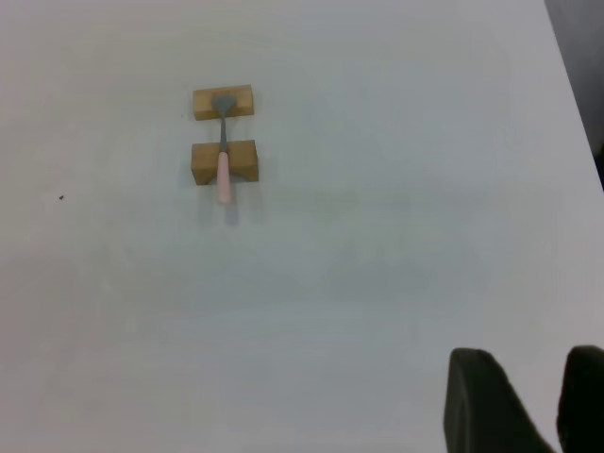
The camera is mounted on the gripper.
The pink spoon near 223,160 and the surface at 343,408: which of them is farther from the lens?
pink spoon near 223,160
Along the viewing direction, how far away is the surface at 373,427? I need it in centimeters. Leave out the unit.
45.7
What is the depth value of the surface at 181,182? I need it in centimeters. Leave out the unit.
57.8
